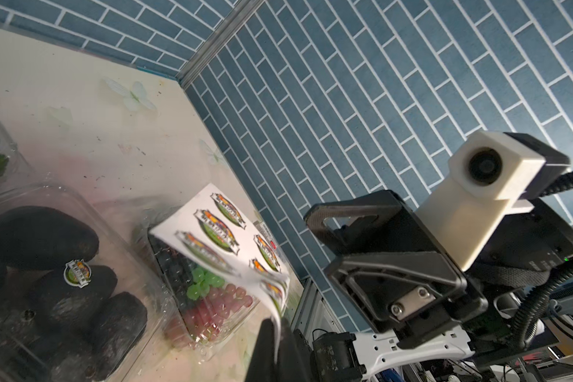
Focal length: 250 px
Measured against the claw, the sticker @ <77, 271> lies left.
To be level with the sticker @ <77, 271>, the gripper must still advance 10.4 cm.
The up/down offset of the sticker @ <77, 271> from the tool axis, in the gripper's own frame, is 8.2 cm down.
